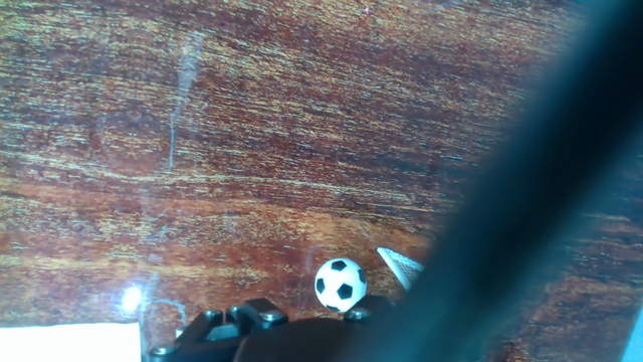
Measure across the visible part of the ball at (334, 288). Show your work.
Physical size ~ 3.5 cm
Edge pixels: (320, 303), (358, 265)
Size in pixels = sqrt((358 - 320)**2 + (303 - 265)**2) = 54 px
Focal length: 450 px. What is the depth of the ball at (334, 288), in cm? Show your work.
Distance from the camera = focal length * physical size / size in pixels = 450 * 3.5 / 54 = 29.2 cm
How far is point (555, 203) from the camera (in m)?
0.36
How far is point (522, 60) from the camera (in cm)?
31.8
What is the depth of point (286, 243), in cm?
31.8
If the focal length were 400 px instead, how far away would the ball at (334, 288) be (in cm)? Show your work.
Distance from the camera = focal length * physical size / size in pixels = 400 * 3.5 / 54 = 25.9 cm
